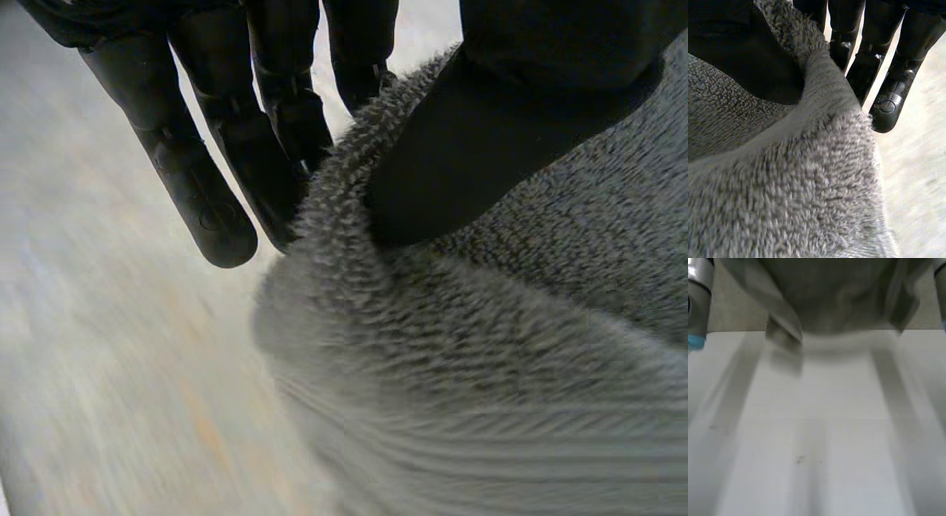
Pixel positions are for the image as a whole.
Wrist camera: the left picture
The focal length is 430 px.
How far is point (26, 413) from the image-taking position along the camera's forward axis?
524 mm

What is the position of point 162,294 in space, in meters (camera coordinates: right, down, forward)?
(-0.246, 0.049, 0.578)

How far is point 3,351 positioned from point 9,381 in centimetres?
4.6

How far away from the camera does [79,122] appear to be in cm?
76.2

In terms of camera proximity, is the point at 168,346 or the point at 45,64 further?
the point at 45,64

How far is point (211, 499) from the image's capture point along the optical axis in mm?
457

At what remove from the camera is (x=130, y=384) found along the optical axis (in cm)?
52.5

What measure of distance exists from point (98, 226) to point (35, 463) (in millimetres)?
326

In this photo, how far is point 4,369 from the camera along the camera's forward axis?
55.5 cm

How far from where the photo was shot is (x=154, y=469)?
1.564 feet

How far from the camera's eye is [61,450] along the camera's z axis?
19.60 inches

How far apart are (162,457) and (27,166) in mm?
562

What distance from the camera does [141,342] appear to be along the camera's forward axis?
1.800 feet

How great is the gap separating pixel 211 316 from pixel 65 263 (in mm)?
256

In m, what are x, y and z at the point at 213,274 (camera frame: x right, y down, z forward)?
(-0.177, 0.022, 0.583)

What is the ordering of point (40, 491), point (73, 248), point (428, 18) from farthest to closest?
point (428, 18), point (73, 248), point (40, 491)

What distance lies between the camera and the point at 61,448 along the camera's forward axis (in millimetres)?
499

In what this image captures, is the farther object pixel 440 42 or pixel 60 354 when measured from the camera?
pixel 440 42

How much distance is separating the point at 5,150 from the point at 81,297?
14.48 inches

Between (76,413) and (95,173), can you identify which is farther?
(95,173)

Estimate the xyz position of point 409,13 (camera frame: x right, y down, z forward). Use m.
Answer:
(0.126, -0.475, 0.828)

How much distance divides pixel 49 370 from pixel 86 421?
0.095 metres

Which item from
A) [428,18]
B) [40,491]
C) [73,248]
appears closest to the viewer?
[40,491]
